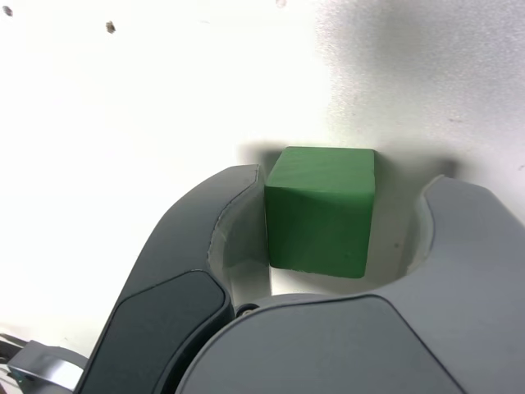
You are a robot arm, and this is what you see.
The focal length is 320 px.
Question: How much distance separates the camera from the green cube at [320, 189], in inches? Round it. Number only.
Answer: 4

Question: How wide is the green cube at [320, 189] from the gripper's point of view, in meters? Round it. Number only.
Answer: 0.04

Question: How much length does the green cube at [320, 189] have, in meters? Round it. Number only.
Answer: 0.05

